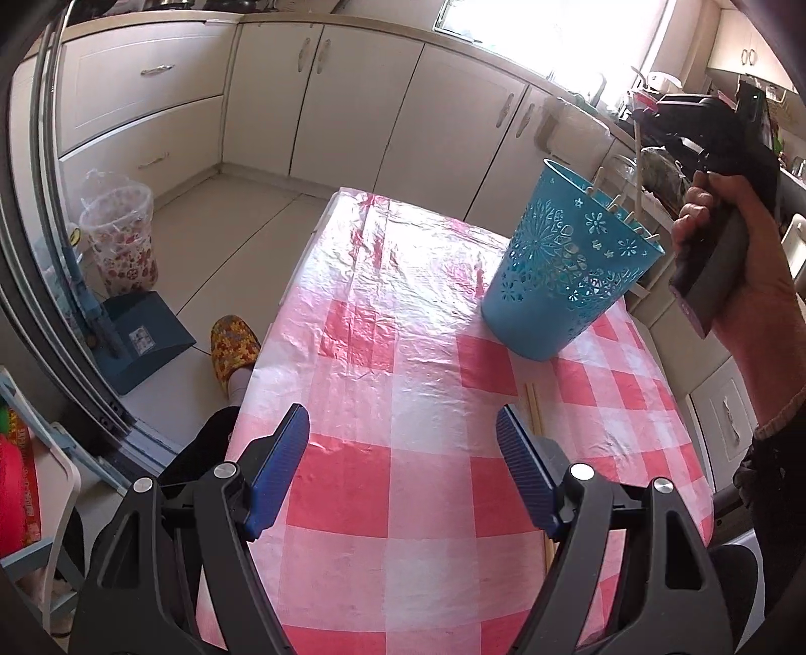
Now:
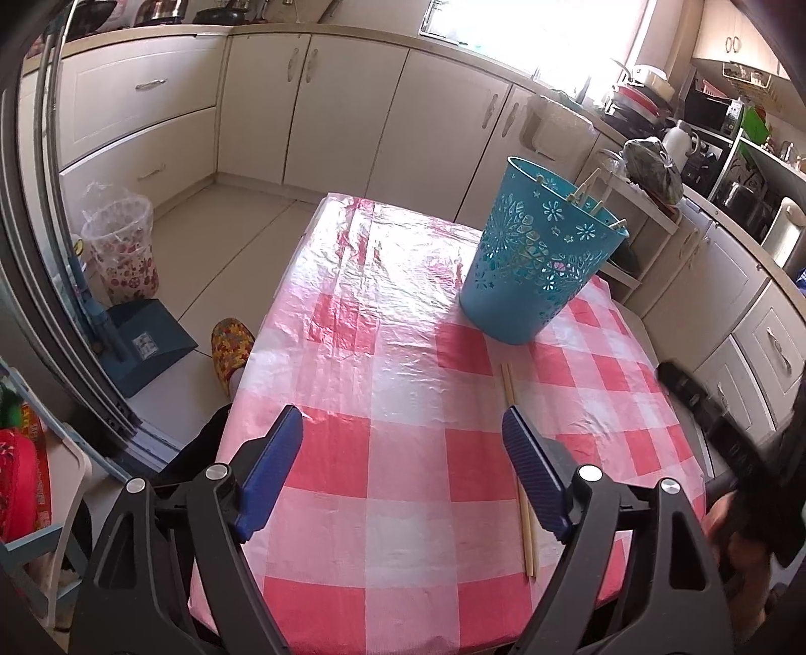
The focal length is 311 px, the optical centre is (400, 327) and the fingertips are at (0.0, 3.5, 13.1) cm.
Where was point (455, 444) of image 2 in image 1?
[479, 473]
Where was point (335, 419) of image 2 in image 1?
[352, 449]
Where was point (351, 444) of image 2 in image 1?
[370, 478]
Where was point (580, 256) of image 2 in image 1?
[618, 273]
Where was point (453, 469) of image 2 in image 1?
[477, 502]
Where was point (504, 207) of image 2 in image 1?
[540, 214]
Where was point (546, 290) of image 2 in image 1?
[578, 306]
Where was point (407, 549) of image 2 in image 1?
[427, 590]
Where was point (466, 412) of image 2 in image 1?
[491, 437]
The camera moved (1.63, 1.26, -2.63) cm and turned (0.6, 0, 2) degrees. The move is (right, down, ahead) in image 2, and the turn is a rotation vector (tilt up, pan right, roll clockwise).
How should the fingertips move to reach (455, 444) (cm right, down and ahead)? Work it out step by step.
Match in image 1: (479, 473)
Lens distortion: too large to triangulate
Depth by eye ≈ 20.8 cm
Right of the camera ≈ 3.9 cm
Down from the camera ≈ 8.3 cm
From the fingertips = (right, down, depth) − fingertips = (3.9, 8.3, 20.8) − (0.0, 3.5, 13.1) = (3.9, 4.8, 7.7) cm
Would closing now pinch that exact spot? no
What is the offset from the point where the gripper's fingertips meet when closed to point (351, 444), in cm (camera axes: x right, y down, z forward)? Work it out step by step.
Match in image 1: (370, 478)
Lens distortion: too large to triangulate
Depth by eye ≈ 18.5 cm
Right of the camera ≈ -3.1 cm
Down from the camera ≈ 7.4 cm
From the fingertips = (right, down, depth) − fingertips = (-3.1, 7.4, 18.5) − (0.0, 3.5, 13.1) = (-3.1, 3.9, 5.4) cm
Would closing now pinch that exact spot? no
